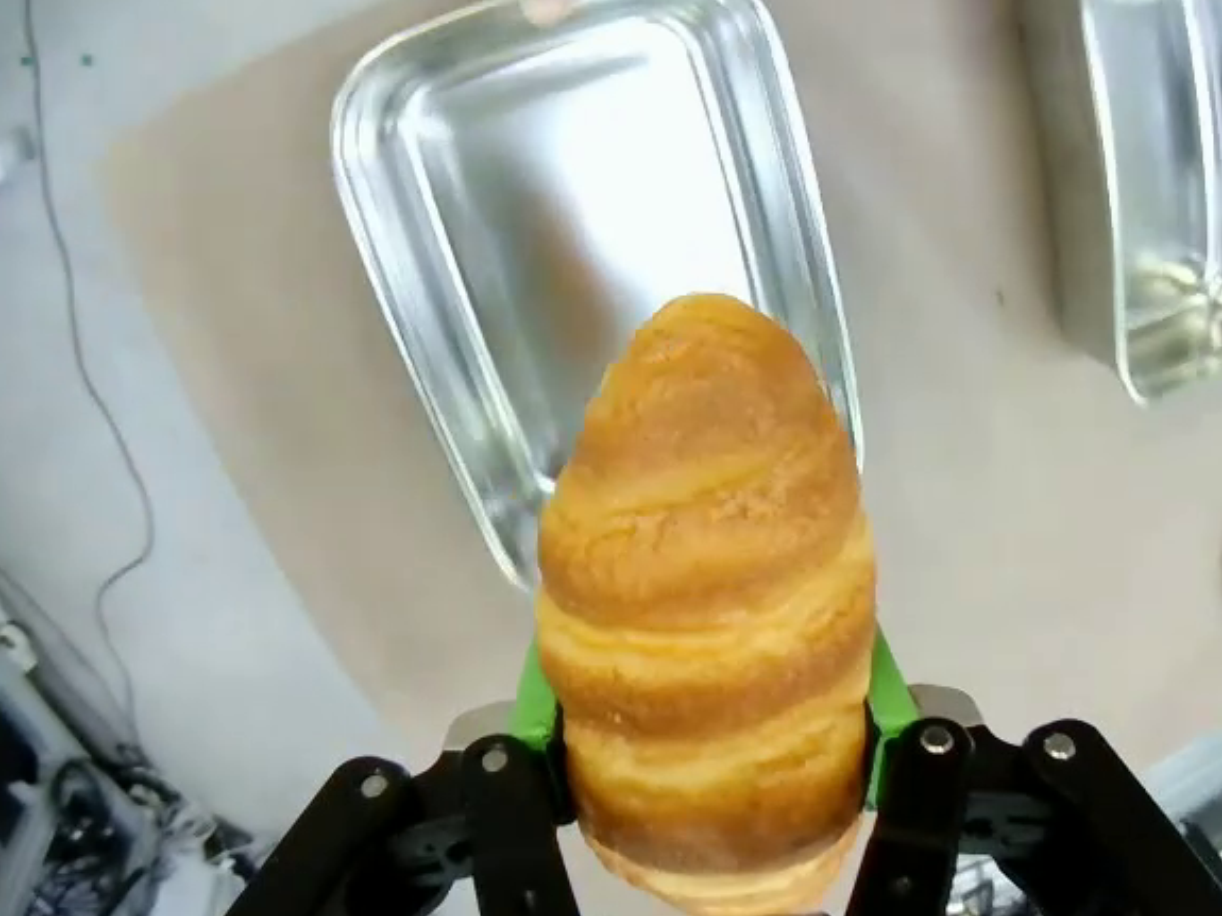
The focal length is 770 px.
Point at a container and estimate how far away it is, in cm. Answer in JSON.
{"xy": [551, 181], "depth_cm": 25.1}
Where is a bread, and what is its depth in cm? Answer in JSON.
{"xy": [706, 557], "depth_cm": 9.7}
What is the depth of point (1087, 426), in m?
0.33
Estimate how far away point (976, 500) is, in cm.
33.9
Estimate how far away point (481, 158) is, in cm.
24.4
